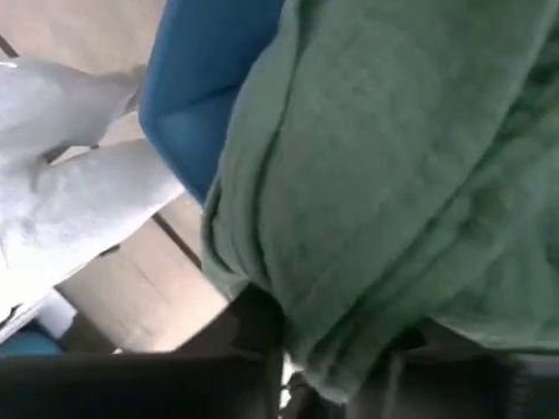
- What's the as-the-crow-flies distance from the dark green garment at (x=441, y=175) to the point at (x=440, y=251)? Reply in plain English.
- The dark green garment at (x=441, y=175) and the point at (x=440, y=251) sit about 1.6 cm from each other.
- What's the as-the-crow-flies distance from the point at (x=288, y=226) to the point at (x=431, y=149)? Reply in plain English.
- The point at (x=288, y=226) and the point at (x=431, y=149) sit about 3.6 cm from each other.
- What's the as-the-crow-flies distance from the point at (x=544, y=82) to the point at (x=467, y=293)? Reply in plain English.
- The point at (x=544, y=82) and the point at (x=467, y=293) sit about 5.1 cm from each other.
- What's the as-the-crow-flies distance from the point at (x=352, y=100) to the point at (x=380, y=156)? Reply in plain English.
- The point at (x=352, y=100) and the point at (x=380, y=156) sit about 1.4 cm from each other.
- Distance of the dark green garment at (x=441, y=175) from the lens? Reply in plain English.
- The depth of the dark green garment at (x=441, y=175) is 8.1 cm.
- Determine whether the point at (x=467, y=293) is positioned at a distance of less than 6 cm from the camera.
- no
